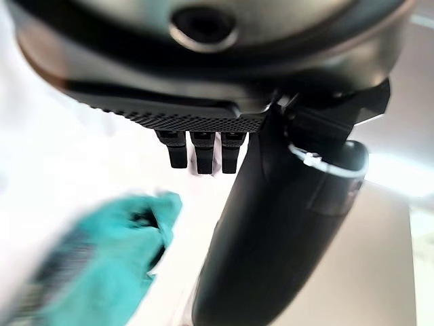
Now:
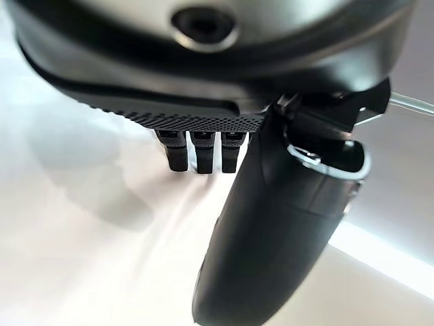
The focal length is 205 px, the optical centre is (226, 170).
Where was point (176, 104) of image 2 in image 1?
on the gripper
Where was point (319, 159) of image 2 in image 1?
on the gripper
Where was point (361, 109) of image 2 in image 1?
on the gripper
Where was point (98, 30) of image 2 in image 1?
on the gripper
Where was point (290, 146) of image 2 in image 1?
on the gripper
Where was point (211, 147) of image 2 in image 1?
on the gripper
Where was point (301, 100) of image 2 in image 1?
on the gripper
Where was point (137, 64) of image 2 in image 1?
on the gripper
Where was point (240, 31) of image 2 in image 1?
on the gripper
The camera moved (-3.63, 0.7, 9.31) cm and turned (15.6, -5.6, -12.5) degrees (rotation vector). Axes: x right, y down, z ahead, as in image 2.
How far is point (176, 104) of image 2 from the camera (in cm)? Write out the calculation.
In image 1: it moves with the camera, so can't triangulate
Depth by eye ≈ 6.3 cm
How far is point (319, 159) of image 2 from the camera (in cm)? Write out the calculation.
In image 1: it moves with the camera, so can't triangulate
Depth by eye ≈ 6.0 cm
